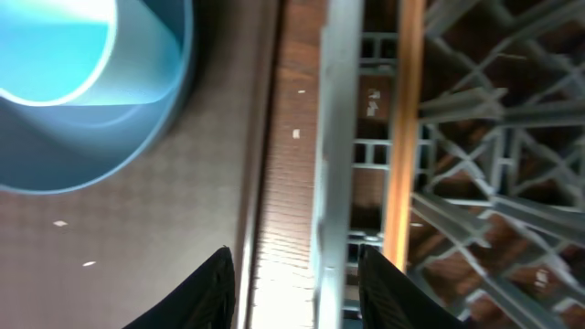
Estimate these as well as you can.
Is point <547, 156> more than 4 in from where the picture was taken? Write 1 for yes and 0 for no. 1
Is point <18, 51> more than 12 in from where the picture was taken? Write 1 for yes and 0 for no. 0
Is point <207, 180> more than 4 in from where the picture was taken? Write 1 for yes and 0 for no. 1
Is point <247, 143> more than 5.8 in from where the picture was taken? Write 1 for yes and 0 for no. 1
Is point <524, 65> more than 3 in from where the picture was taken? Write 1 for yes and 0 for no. 1
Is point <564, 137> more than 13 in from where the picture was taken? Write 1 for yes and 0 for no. 0
